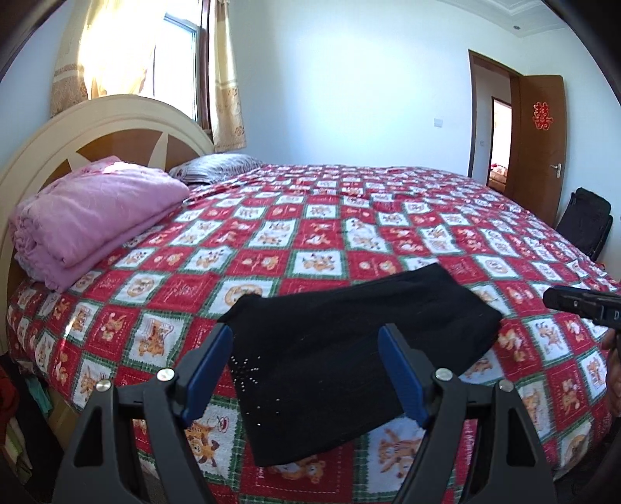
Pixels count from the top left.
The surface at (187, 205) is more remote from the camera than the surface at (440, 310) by 478 millimeters.
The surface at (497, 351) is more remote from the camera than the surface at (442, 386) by 143 millimeters.
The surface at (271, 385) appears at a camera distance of 174 millimeters.
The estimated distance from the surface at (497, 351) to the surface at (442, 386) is 249 millimeters.
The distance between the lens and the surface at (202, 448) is 154 millimeters.
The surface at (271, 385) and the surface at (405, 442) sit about 128 millimeters from each other.
